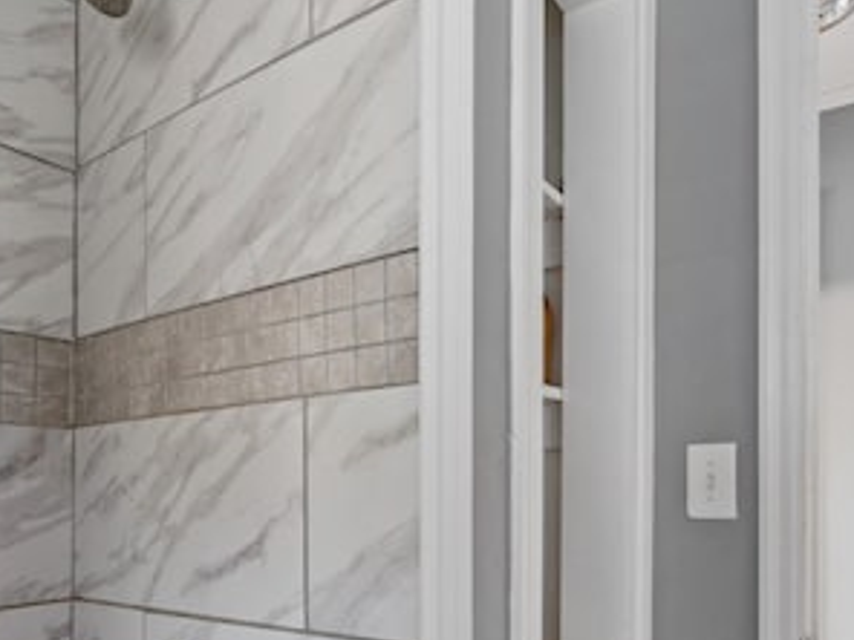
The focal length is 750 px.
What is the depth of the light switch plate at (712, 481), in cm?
113.1
